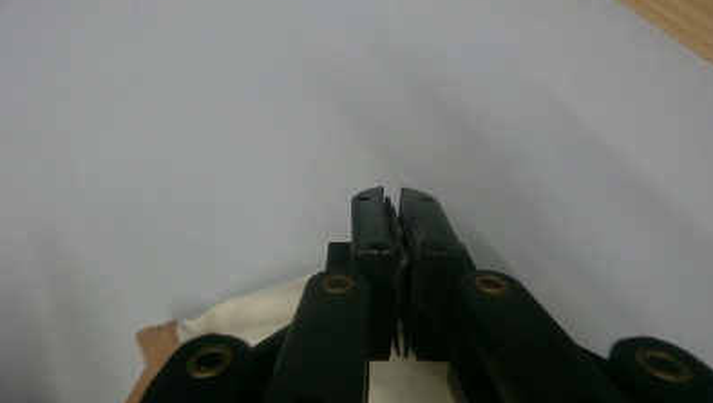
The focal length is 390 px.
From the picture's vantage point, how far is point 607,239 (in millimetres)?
131

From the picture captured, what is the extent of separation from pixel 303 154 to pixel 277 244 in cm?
3.7

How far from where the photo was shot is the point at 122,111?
16.7cm

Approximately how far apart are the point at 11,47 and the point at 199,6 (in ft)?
0.305

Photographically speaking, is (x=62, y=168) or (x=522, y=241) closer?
(x=522, y=241)

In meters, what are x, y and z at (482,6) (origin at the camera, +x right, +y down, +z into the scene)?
(0.057, -0.088, 0.177)

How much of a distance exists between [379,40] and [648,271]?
0.134 metres

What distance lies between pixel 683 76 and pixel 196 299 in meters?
0.202

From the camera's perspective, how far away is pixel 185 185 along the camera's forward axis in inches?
5.94

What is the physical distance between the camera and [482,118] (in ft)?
0.504

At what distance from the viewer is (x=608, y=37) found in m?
0.166

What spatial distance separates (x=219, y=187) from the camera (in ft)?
0.490

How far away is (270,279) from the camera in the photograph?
0.434ft

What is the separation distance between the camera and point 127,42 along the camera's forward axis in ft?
0.600

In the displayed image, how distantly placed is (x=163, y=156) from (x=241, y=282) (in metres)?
0.064

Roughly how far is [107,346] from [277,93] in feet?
0.369

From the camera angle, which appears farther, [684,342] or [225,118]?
[225,118]

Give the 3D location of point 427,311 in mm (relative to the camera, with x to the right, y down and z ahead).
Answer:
(15, 23, 81)

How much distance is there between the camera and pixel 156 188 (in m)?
0.151

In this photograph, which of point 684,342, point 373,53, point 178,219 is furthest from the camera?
point 373,53

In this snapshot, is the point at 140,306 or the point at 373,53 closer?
the point at 140,306

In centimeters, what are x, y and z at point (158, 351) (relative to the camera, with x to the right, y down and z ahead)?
(-5.3, 4.1, 10.4)

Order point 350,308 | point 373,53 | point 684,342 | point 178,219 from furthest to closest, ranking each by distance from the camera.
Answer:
point 373,53, point 178,219, point 684,342, point 350,308
